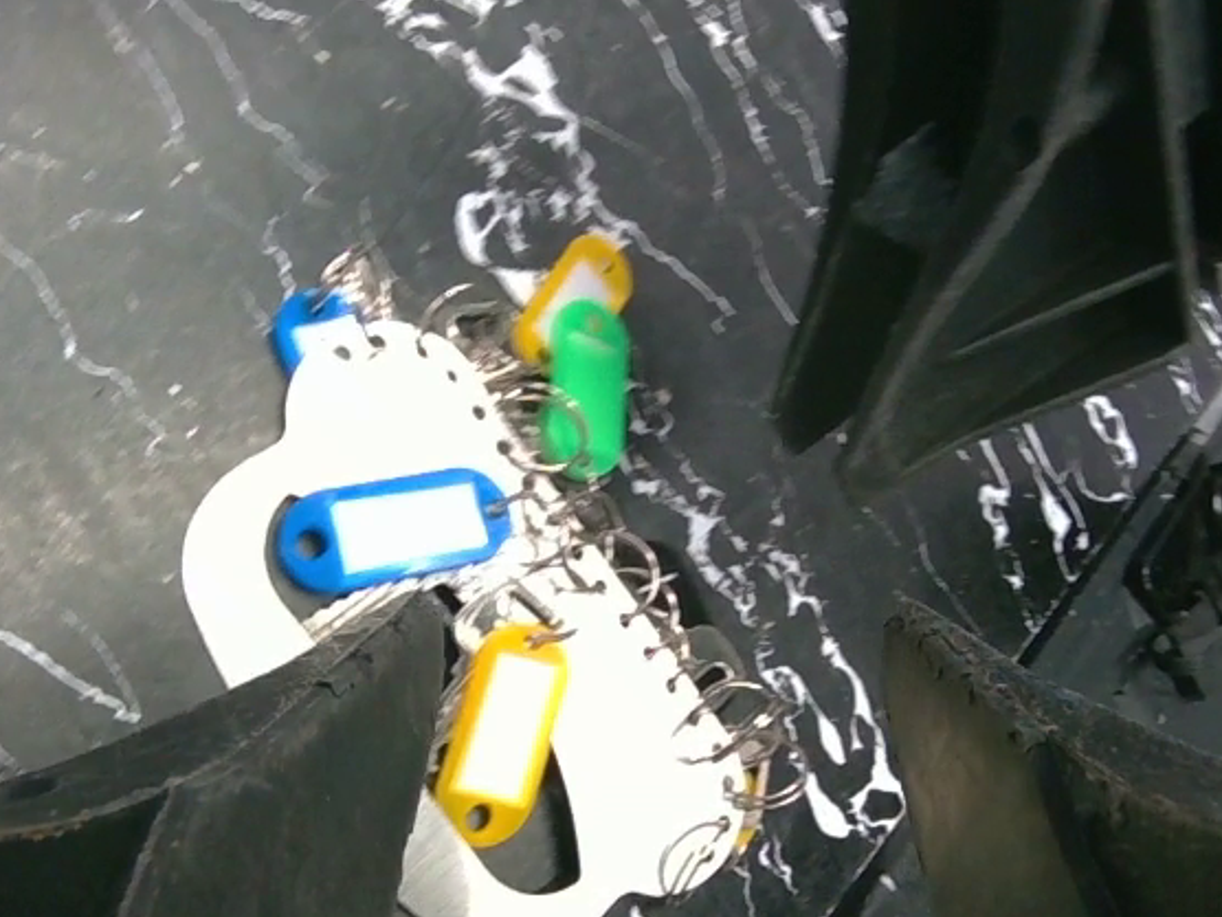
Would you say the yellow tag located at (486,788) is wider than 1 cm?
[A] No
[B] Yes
[B] Yes
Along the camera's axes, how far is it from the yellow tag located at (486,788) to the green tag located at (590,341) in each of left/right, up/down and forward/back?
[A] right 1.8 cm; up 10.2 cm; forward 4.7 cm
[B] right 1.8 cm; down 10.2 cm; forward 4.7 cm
[A] right 1.8 cm; up 10.2 cm; forward 4.7 cm
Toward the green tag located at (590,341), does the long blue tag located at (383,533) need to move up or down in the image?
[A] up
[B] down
[A] up
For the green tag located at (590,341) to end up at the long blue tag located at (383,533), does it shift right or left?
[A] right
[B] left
[B] left
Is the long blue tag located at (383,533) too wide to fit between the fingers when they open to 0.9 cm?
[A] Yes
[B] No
[A] Yes
